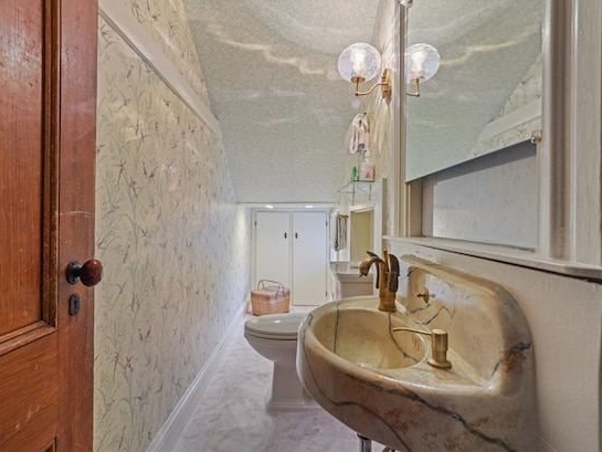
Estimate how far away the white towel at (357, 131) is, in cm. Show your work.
Edges: (357, 113), (357, 153)
Real size ~ 23.9 cm
Apparent size = 153 - 113 = 40 px
Focal length ~ 290 px
Distance = focal length * real size / apparent size = 290 * 23.9 / 40 = 173.3 cm
